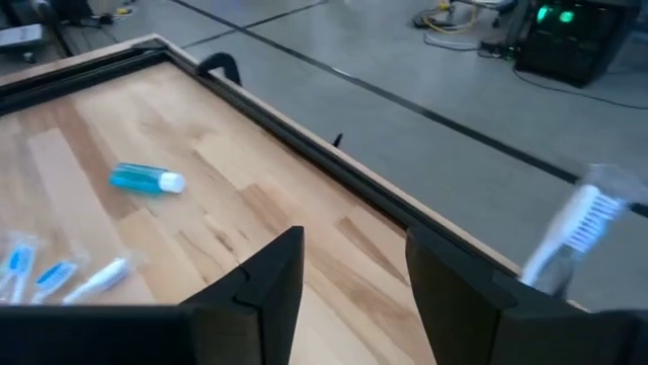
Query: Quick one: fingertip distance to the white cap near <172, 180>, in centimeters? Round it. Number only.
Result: 34
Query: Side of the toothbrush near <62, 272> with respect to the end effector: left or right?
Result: left
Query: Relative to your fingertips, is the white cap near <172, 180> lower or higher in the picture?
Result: higher
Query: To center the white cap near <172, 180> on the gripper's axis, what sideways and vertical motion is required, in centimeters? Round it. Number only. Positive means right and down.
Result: (-19, 8)
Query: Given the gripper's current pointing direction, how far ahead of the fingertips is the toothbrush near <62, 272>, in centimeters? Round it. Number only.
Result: 16
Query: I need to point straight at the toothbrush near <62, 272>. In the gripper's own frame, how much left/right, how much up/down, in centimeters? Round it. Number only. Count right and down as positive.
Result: (-26, 13)
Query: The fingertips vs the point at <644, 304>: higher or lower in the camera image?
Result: higher
